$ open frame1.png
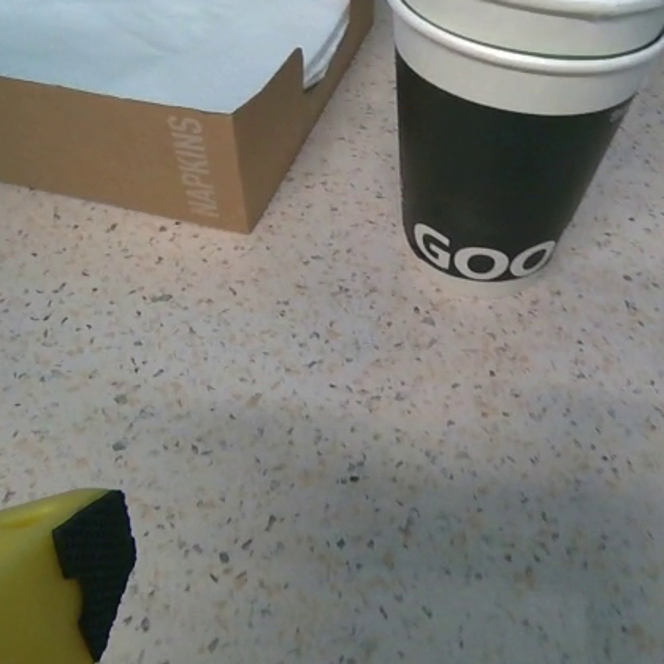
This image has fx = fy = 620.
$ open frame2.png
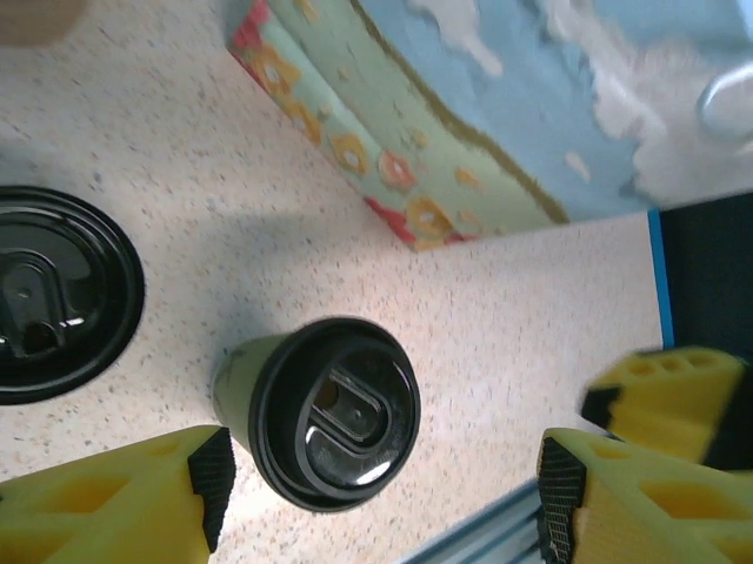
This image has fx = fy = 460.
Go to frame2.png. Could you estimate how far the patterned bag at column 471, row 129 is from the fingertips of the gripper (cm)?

20.1

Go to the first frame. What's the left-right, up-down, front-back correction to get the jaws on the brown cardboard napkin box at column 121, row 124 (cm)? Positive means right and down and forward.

[-11.5, -2.6, 16.5]

